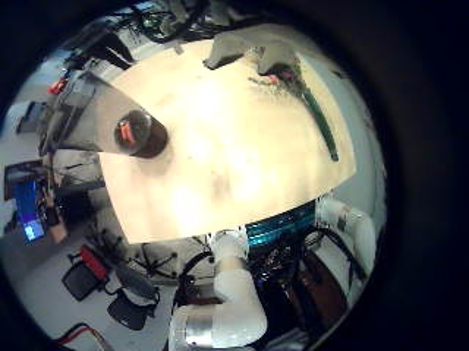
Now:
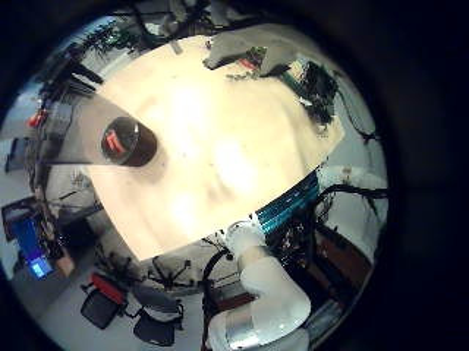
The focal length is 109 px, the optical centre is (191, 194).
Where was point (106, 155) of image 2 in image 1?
[117, 143]
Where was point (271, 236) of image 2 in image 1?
[257, 250]
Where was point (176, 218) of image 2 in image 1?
[171, 213]
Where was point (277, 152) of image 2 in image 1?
[281, 174]
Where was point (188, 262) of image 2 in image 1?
[174, 254]
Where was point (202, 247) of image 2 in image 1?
[191, 244]
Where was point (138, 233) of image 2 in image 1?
[133, 218]
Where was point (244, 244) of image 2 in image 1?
[224, 252]
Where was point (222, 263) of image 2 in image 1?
[205, 264]
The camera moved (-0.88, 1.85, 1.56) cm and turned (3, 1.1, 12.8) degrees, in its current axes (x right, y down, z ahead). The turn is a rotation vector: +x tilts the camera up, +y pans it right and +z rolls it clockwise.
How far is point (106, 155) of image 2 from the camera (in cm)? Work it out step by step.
Same point in image 1: (117, 143)
Lens distortion: too large to triangulate
Depth ≈ 15.9 cm
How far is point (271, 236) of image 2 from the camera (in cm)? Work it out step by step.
Same point in image 1: (257, 250)
Lens distortion: too large to triangulate
Depth ≈ 35.5 cm
